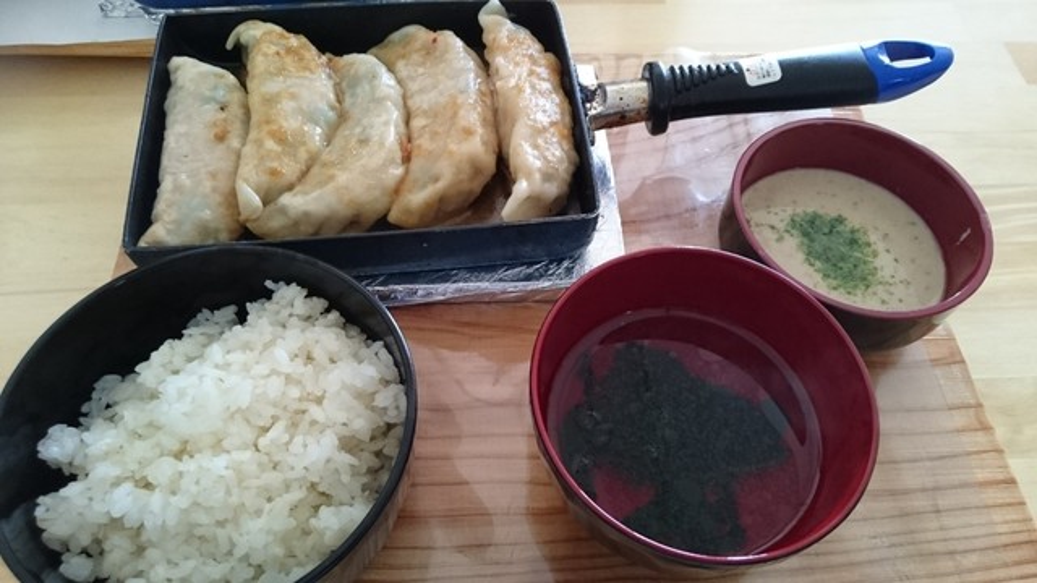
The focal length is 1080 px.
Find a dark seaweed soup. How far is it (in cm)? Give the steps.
Pixel: (687, 433)
Edge pixels: (564, 361), (807, 501)
Size in the image = √((807 - 564)² + (501 - 361)²) = 280 px
Actual size ≈ 9.4 cm
Distance from the camera = focal length · actual size / size in the image = 1080 · 9.4 / 280 = 36.3 cm
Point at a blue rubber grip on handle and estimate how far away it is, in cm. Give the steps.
Pixel: (791, 80)
Edge pixels: (648, 96), (950, 60)
Size in the image = √((950 - 648)² + (96 - 60)²) = 304 px
Actual size ≈ 11.9 cm
Distance from the camera = focal length · actual size / size in the image = 1080 · 11.9 / 304 = 42.3 cm
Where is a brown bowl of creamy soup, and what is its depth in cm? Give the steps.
Pixel: (859, 225)
Edge pixels: (739, 161), (979, 284)
Size in the image = √((979 - 739)² + (284 - 161)²) = 270 px
Actual size ≈ 10.6 cm
Distance from the camera = focal length · actual size / size in the image = 1080 · 10.6 / 270 = 42.4 cm
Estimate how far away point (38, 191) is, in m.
0.450
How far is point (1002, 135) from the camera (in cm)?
49.4
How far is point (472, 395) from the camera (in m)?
0.392
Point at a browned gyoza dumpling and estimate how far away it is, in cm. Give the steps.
Pixel: (441, 123)
Edge pixels: (435, 31), (446, 219)
Size in the image = √((446 - 435)² + (219 - 31)²) = 188 px
Actual size ≈ 7.4 cm
Distance from the camera = focal length · actual size / size in the image = 1080 · 7.4 / 188 = 42.5 cm
